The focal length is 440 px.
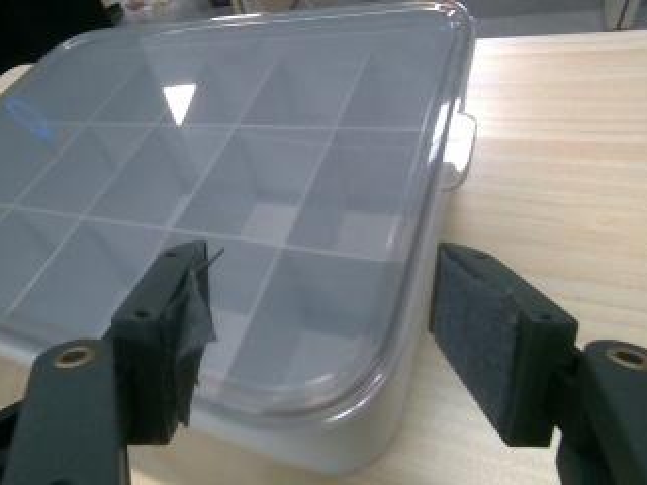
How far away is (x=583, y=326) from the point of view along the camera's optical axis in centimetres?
20.9

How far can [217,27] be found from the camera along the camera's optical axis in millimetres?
298

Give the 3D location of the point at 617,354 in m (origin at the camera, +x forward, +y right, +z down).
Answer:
(0.073, 0.046, 0.018)

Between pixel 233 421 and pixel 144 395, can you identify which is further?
pixel 233 421

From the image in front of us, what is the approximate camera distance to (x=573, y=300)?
21.7 cm

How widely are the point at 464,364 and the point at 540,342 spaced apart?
2.2 centimetres

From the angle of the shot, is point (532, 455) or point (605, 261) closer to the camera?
point (532, 455)

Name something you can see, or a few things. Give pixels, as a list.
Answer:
- box [187, 170]

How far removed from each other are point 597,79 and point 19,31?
103.7 centimetres

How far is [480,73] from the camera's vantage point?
330mm

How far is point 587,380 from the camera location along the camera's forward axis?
0.069 meters

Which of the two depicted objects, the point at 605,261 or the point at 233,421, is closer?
the point at 233,421

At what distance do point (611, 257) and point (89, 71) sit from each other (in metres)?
0.347

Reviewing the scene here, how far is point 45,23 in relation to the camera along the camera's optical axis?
904mm

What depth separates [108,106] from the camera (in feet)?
0.914

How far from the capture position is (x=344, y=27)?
26.7 centimetres

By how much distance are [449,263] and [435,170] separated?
7.9 cm

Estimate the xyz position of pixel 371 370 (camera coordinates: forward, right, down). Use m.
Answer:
(0.128, 0.013, 0.037)
